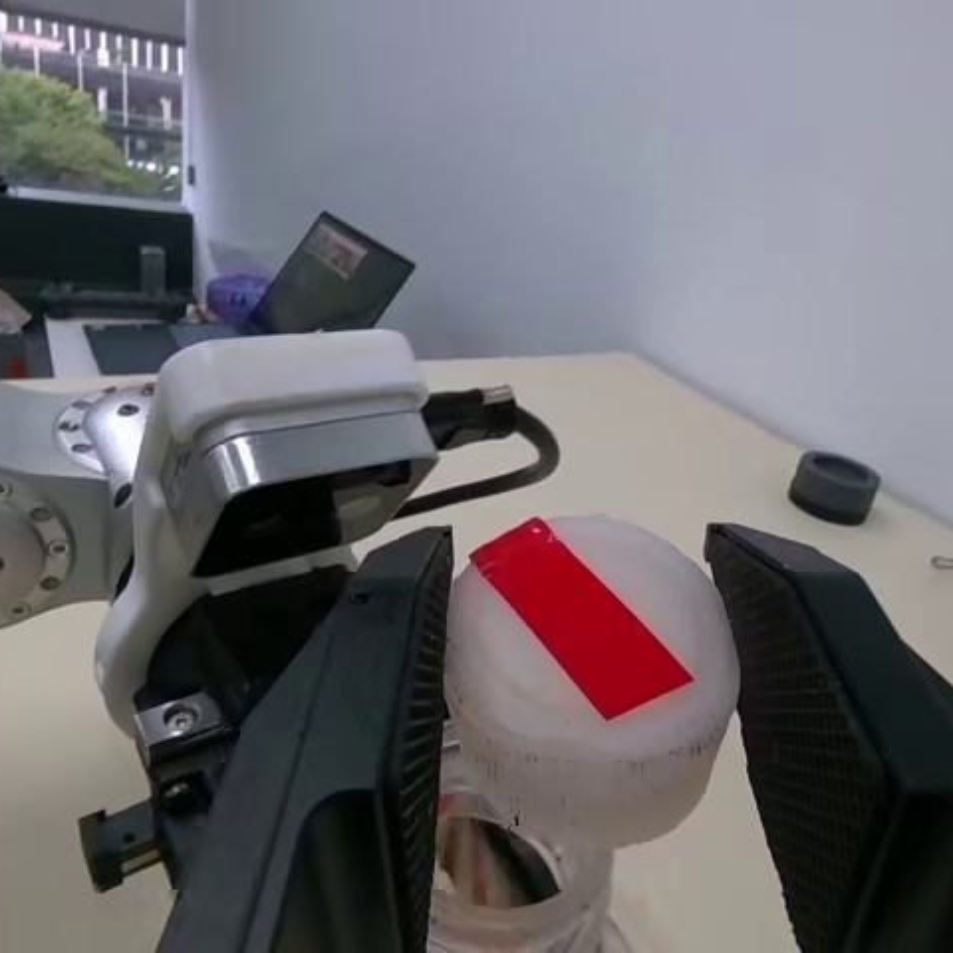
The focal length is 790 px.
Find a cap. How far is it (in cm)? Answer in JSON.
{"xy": [590, 678], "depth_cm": 8.4}
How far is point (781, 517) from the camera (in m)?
0.62
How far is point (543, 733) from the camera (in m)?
0.08
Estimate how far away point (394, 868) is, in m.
0.06
